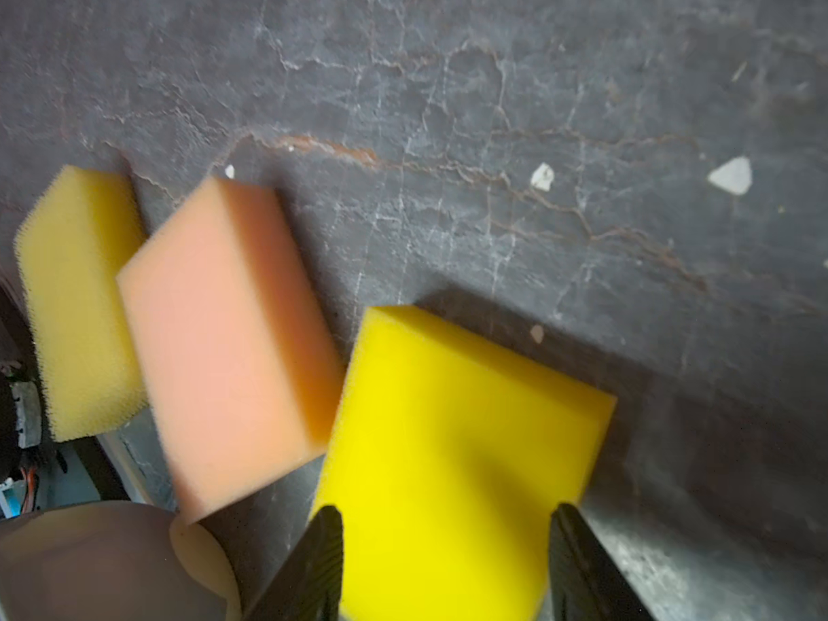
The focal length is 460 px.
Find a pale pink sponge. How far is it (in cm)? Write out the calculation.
Pixel: (240, 367)
Opposite edges: (192, 194), (272, 480)
Size in pixels = √((272 - 192)² + (480 - 194)²) = 297 px
Physical size ≈ 10.0 cm
Depth = focal length × physical size / size in pixels = 460 × 10.0 / 297 = 15.5 cm
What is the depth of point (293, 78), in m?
0.189
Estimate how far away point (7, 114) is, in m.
0.323
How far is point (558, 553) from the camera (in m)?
0.087
